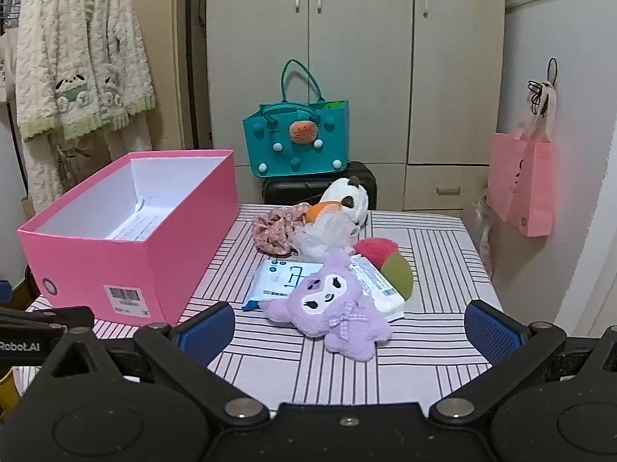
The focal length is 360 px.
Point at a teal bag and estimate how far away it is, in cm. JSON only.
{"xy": [288, 137], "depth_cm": 103.6}
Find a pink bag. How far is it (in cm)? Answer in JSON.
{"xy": [520, 183], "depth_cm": 94.6}
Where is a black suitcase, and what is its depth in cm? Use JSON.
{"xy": [280, 191], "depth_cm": 107.5}
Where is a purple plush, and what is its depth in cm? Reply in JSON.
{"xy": [328, 303], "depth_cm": 32.9}
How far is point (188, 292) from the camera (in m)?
0.38
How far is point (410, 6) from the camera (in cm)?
104.3
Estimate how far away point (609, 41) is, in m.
0.57
